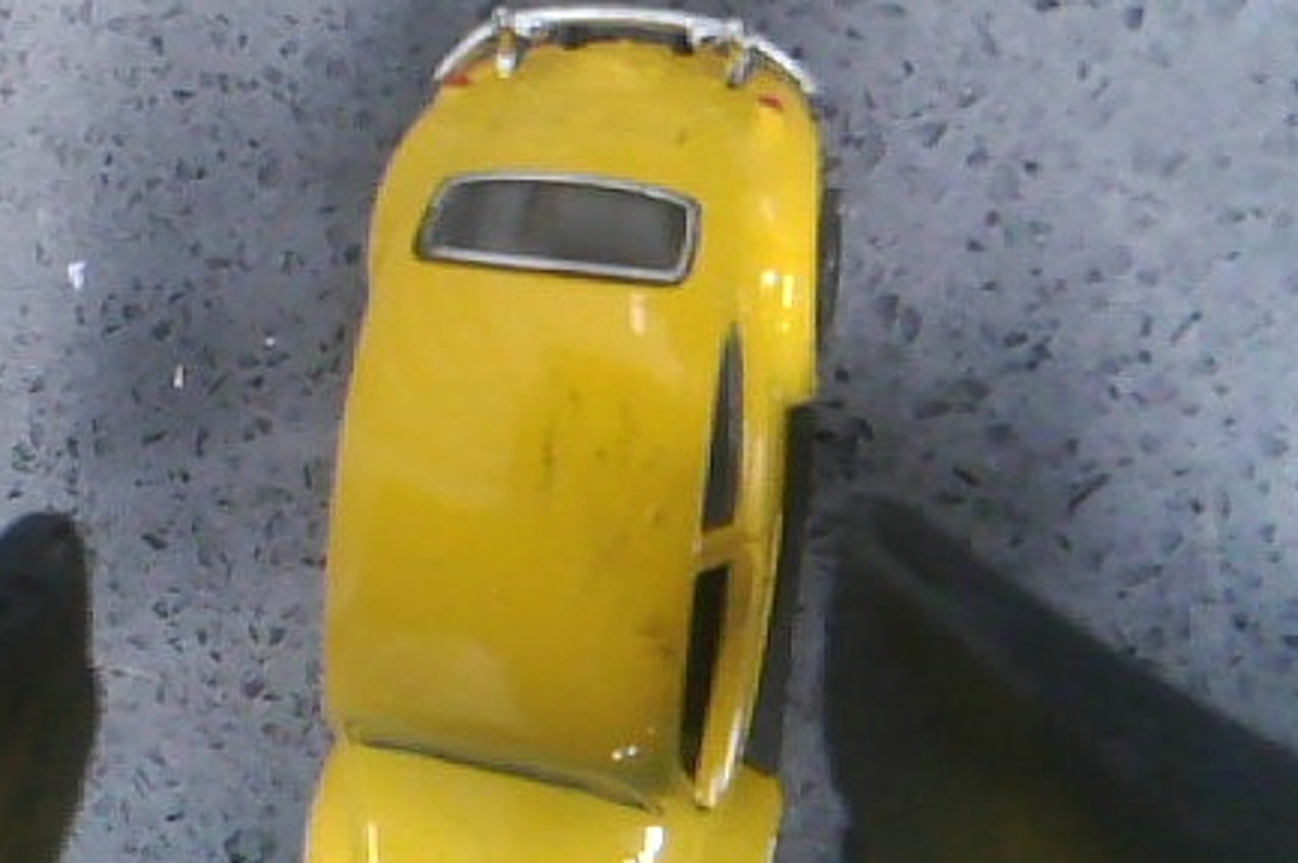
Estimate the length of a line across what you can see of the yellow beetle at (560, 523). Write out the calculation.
Real size ≈ 4.3 cm
Edge pixels: (335, 506), (777, 541)
Size in the image = √((777 - 335)² + (541 - 506)²) = 443 px
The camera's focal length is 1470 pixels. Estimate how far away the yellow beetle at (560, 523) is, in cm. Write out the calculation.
Distance = focal length · real size / size in the image = 1470 · 4.3 / 443 = 14.3 cm
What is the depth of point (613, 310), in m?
0.132
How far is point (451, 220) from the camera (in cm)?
14.1
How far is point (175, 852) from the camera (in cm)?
18.5
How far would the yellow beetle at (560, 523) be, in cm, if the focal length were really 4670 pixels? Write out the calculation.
Distance = focal length · real size / size in the image = 4670 · 4.3 / 443 = 45.3 cm
